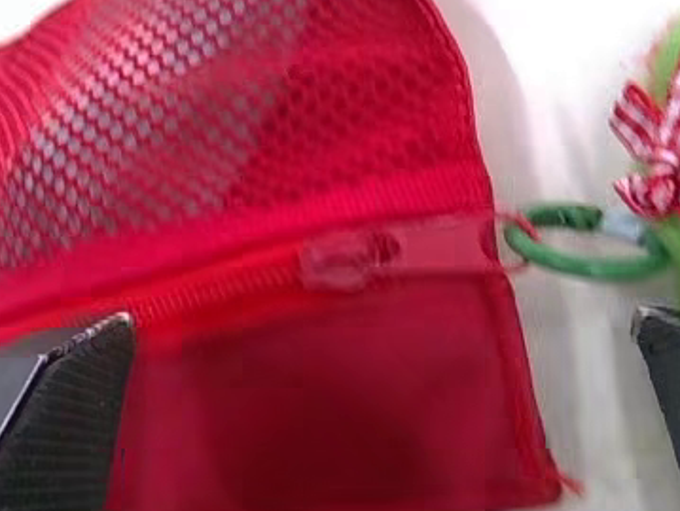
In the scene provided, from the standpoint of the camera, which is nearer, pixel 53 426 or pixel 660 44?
pixel 53 426

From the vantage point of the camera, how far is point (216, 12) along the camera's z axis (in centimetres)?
14.7

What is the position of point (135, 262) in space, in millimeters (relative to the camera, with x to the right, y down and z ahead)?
(-34, 1, 119)

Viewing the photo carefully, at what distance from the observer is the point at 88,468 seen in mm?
78

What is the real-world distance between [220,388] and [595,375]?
0.177 feet

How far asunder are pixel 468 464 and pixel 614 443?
0.020 meters

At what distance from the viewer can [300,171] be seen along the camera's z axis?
0.124 m

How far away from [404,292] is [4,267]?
7.7 centimetres

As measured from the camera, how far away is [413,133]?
12.3cm

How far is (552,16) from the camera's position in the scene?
0.151 meters

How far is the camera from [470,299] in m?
0.104

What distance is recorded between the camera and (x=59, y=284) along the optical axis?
4.73 inches

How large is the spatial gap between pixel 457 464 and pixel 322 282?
0.104 ft

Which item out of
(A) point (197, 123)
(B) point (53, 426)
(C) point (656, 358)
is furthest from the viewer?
(A) point (197, 123)

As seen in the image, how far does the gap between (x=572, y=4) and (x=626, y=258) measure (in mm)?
64

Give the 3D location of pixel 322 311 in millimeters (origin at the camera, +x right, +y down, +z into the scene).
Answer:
(-3, 8, 106)

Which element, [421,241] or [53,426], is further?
[421,241]

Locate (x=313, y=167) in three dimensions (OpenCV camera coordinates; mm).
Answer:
(-5, -14, 123)

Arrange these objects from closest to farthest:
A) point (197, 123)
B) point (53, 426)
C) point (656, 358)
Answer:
point (53, 426) → point (656, 358) → point (197, 123)

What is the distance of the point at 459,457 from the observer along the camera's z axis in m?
0.101

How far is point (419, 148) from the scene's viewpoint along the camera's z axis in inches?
4.75

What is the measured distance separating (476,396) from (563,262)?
0.024 meters

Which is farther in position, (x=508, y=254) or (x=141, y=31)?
(x=141, y=31)
